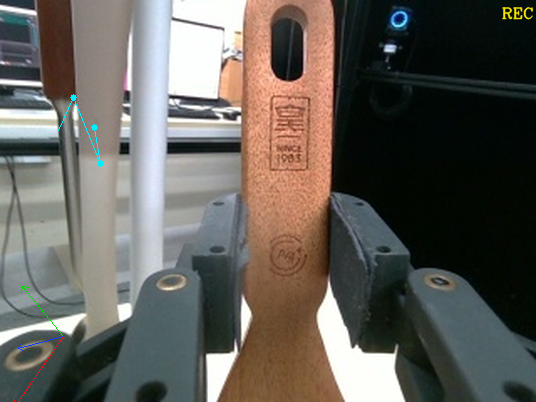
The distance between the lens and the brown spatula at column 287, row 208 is 9.6 cm.
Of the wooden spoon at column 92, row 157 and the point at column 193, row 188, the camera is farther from the point at column 193, row 188.
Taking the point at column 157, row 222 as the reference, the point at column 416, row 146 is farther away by 112.3 cm.
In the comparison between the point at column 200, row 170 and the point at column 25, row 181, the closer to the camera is the point at column 25, row 181.
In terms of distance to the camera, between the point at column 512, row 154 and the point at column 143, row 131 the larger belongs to the point at column 512, row 154.
